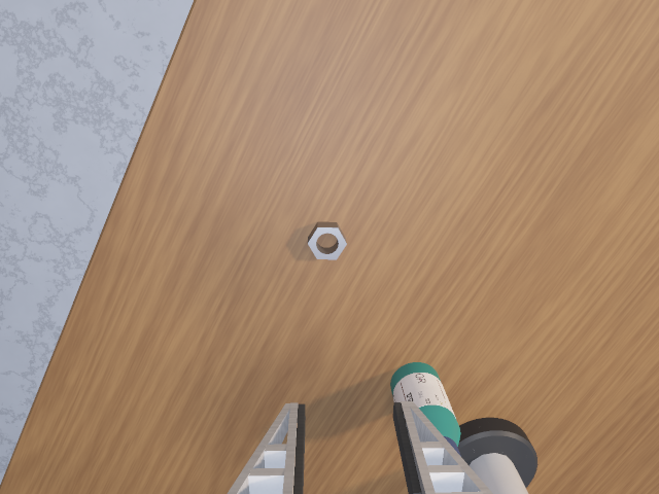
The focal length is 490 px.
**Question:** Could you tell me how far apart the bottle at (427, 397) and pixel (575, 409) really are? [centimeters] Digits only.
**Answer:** 16.8

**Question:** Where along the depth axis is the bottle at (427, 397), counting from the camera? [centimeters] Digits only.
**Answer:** 38.0

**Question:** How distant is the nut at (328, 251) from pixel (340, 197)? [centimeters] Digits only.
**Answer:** 4.2

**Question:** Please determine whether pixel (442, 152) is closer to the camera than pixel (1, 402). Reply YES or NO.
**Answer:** YES

